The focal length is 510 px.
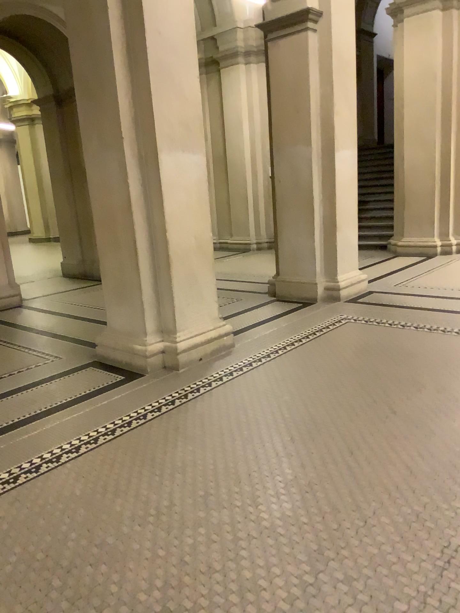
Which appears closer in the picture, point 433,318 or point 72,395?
point 72,395

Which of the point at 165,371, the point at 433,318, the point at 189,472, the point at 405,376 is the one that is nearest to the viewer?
the point at 189,472

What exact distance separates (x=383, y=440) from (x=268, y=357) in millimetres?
1641

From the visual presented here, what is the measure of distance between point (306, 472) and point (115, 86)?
3066mm

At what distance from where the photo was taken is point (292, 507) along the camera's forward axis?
7.50 ft

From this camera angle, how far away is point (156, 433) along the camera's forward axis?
3105 millimetres

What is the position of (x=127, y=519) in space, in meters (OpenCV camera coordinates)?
(-0.46, 0.99, 2.29)

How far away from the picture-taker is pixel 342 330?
4855 mm

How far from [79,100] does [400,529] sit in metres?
3.81

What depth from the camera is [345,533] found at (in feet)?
6.86

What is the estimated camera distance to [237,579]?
1891 millimetres

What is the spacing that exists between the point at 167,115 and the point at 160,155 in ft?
1.04

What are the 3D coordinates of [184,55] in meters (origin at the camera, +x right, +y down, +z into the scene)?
(-0.34, -1.88, 3.91)

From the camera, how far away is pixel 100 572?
6.48 ft

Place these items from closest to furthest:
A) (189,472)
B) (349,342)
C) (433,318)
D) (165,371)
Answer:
1. (189,472)
2. (165,371)
3. (349,342)
4. (433,318)

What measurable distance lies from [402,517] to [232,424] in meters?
1.23

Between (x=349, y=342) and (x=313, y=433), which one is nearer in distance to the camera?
(x=313, y=433)

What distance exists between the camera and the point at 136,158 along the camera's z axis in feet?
12.8

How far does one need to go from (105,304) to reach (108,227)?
2.18 ft

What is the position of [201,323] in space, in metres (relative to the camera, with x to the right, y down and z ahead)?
(-0.24, 0.21, 4.43)

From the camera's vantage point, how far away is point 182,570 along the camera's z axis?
1.96m

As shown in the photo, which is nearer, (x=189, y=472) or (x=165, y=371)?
(x=189, y=472)

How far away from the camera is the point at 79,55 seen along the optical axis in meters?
4.00
